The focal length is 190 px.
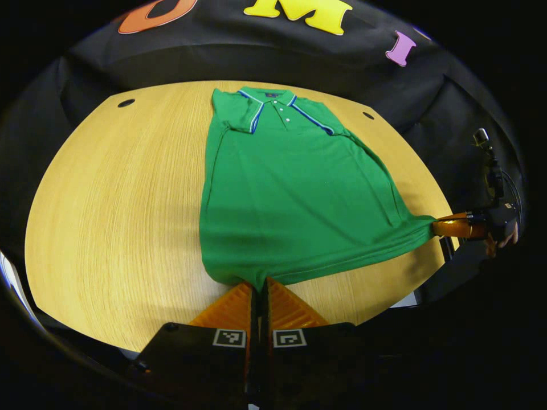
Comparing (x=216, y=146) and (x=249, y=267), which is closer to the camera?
(x=249, y=267)

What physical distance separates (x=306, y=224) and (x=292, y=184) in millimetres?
68

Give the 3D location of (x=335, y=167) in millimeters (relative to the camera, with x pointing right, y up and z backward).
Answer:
(108, 73, -296)

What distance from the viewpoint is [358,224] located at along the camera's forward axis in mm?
241

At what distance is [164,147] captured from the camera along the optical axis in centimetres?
23.9

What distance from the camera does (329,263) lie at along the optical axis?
19.6 cm

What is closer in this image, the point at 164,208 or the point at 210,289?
the point at 210,289

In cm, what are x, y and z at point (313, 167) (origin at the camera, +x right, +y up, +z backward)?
(6.4, 6.9, -28.1)

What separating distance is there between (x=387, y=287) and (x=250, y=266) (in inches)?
7.95

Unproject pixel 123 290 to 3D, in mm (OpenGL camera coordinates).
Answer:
(-157, -103, -121)

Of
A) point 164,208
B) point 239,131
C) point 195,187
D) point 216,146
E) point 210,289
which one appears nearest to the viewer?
point 210,289

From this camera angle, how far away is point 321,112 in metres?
0.426

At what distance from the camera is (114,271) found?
12.8 centimetres

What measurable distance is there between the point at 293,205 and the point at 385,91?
0.789 metres

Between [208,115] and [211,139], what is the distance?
10.5 cm

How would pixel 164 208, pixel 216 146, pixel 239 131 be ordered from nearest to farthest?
pixel 164 208 → pixel 216 146 → pixel 239 131

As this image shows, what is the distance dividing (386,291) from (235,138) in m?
0.357

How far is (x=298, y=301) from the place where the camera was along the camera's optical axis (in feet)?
0.351

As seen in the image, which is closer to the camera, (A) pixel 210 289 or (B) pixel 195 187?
(A) pixel 210 289

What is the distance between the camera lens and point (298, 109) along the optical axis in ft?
1.311

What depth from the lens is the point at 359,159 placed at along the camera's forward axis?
1.120 feet

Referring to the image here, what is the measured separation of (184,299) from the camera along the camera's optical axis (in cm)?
14.1

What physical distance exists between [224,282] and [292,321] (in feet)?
0.319
